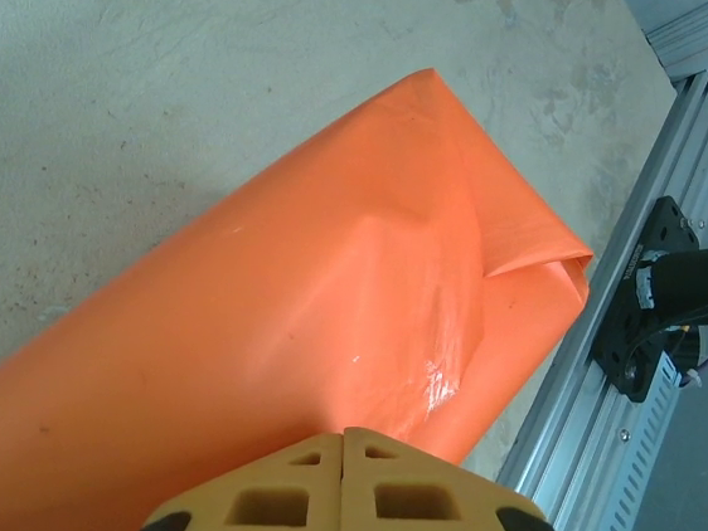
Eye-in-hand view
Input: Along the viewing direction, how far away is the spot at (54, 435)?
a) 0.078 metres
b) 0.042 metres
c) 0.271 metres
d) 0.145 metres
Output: a
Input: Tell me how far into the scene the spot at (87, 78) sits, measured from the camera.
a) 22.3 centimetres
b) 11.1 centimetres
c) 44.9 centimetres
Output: a
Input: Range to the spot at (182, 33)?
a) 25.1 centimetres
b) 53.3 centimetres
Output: a
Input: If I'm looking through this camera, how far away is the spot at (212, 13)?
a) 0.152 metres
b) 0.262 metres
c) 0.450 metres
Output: b
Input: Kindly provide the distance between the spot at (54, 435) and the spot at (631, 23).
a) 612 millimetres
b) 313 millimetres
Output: a
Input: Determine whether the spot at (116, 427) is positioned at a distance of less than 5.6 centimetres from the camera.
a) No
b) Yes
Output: a
